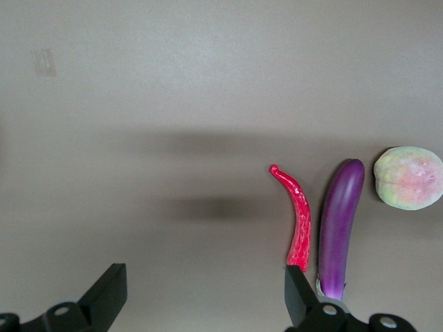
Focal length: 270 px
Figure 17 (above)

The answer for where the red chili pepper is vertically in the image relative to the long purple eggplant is down.
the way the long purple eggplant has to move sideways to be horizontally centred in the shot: left.
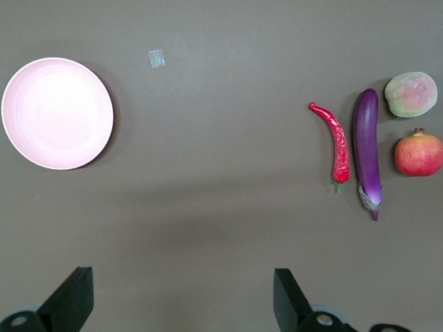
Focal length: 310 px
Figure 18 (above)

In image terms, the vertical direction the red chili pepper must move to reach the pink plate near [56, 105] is up.
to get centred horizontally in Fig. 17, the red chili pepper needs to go left.
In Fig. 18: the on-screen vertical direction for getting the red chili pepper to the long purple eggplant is up
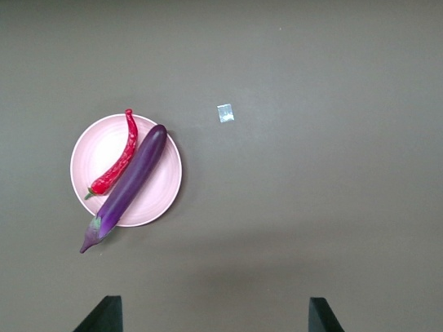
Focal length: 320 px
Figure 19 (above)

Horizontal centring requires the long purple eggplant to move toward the right.
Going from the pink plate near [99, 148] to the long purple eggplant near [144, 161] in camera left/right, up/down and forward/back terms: 3.7 inches to the right, 1.1 inches down and 1.5 inches back.
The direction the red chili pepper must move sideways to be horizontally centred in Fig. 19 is right.
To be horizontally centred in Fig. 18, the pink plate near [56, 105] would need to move right.
